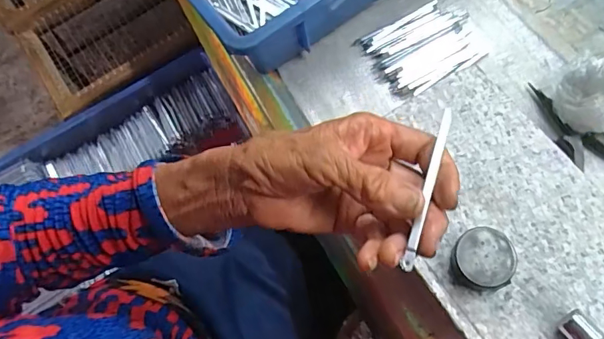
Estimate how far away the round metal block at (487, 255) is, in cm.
29.7
